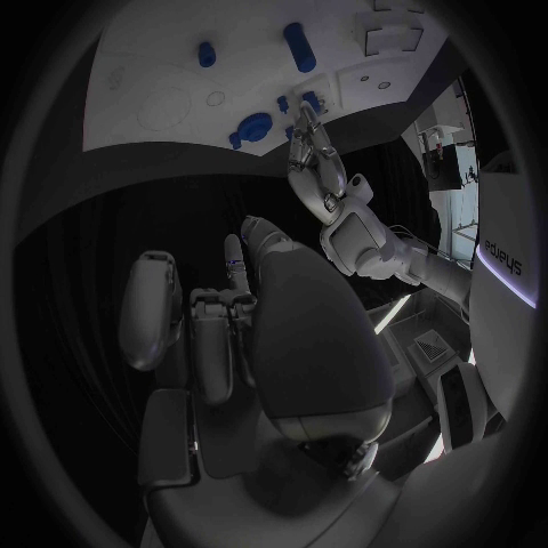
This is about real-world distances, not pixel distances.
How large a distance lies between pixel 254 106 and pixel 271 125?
2.17 inches

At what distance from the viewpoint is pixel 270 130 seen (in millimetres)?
263

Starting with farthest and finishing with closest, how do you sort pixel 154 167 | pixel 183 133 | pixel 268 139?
1. pixel 268 139
2. pixel 154 167
3. pixel 183 133

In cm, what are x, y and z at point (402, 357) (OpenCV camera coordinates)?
(212.4, 109.1, 178.4)

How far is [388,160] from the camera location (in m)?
0.994

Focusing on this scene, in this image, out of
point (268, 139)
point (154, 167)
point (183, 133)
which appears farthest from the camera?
point (268, 139)

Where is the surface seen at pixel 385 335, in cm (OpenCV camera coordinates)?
(188.5, 81.0, 203.2)

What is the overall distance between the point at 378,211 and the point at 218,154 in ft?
4.302

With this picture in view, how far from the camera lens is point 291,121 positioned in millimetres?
248

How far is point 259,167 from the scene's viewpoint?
49.6 centimetres

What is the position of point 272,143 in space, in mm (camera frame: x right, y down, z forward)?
(3, -260, 327)

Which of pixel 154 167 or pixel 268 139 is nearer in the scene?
pixel 154 167

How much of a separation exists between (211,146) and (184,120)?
103mm

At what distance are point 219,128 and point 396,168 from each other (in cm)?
159.8

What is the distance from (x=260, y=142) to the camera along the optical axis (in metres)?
0.300

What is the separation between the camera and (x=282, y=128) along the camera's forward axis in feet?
0.879

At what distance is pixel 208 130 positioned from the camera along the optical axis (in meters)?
0.188

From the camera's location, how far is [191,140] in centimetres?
19.2

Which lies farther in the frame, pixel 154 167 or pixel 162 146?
pixel 154 167

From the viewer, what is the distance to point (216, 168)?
0.349 meters

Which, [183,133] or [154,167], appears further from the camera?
[154,167]

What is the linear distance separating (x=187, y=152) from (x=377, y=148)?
1501 millimetres

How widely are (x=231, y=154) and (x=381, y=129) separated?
0.481 m
